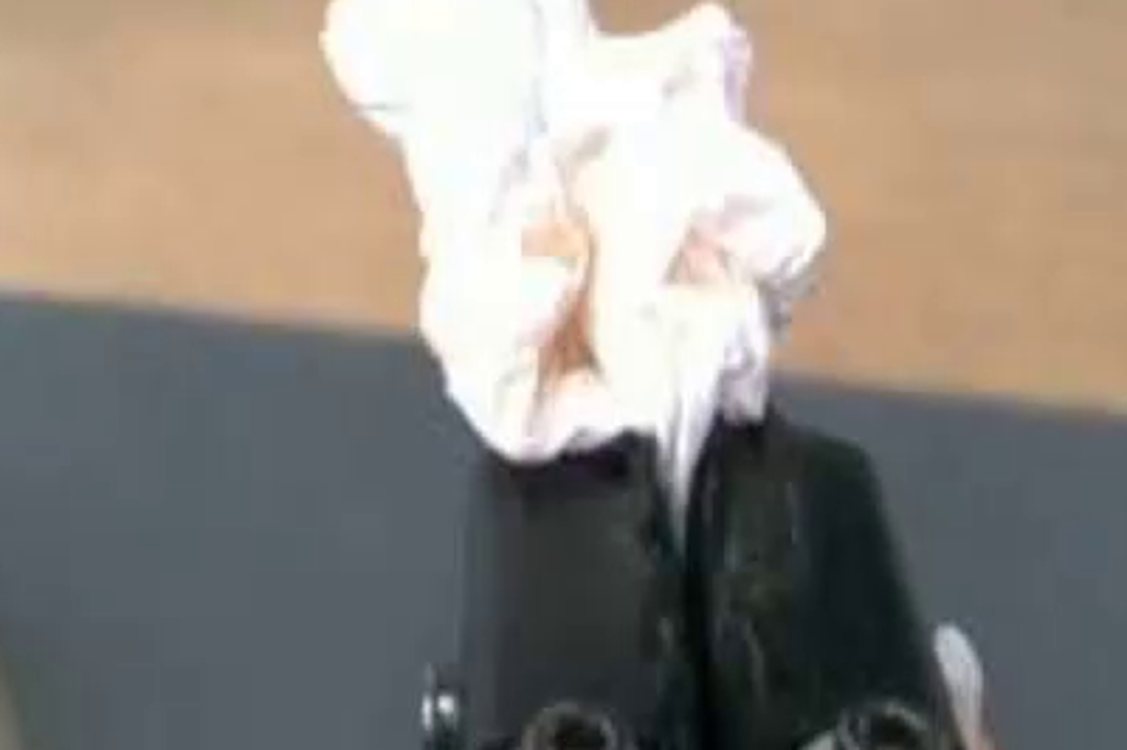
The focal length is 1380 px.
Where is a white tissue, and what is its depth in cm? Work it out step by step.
Location: (621, 241)
Edge pixels: (421, 212), (748, 74)
Size in pixels = sqrt((748 - 421)**2 + (212 - 74)**2) = 355 px
Physical size ~ 3.5 cm
Distance = focal length * physical size / size in pixels = 1380 * 3.5 / 355 = 13.6 cm
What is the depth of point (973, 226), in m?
0.301
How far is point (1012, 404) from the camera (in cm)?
26.2
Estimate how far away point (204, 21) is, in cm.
38.1
